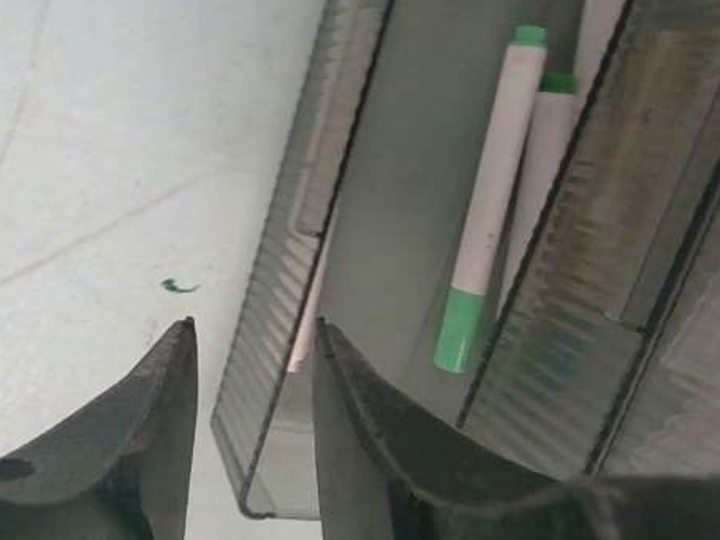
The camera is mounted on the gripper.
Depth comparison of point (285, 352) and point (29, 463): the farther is point (285, 352).
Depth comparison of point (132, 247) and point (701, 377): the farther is point (132, 247).
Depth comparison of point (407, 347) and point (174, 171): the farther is point (407, 347).
